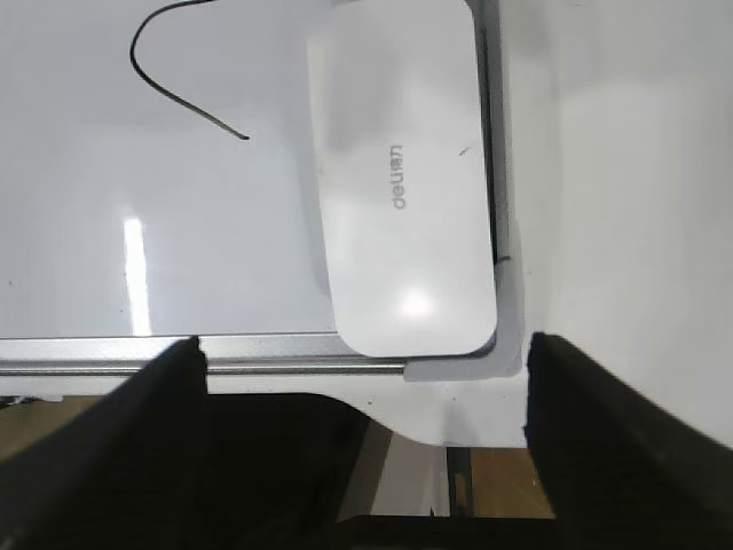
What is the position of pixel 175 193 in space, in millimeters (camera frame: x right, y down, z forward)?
(-83, -26, 242)

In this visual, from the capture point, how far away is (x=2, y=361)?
0.265m

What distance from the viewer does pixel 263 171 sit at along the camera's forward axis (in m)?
0.235

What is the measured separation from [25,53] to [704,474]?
0.285 meters

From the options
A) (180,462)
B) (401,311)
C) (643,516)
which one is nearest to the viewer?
(643,516)

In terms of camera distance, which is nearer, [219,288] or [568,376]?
[568,376]

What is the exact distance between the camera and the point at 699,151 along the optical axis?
0.684ft

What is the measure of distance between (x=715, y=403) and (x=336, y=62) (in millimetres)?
193

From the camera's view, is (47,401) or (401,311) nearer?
(401,311)

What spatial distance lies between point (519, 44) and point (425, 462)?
18.8cm

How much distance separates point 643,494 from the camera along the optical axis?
0.073 meters

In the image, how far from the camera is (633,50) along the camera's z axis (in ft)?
0.684

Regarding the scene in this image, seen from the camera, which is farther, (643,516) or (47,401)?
(47,401)

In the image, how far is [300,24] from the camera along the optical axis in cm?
22.6

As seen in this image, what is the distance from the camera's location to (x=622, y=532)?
0.077 metres

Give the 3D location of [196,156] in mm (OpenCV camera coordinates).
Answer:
(-73, -42, 239)

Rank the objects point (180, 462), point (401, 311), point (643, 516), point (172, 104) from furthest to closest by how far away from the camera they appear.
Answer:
point (172, 104) → point (401, 311) → point (180, 462) → point (643, 516)

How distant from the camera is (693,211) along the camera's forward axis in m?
0.211

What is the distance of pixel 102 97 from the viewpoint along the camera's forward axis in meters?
0.243

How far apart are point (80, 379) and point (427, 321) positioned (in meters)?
0.167

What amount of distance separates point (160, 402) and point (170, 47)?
188mm

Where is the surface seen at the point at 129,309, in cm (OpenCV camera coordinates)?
(-10.6, 2.5, 25.2)

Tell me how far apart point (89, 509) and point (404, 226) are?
142 mm
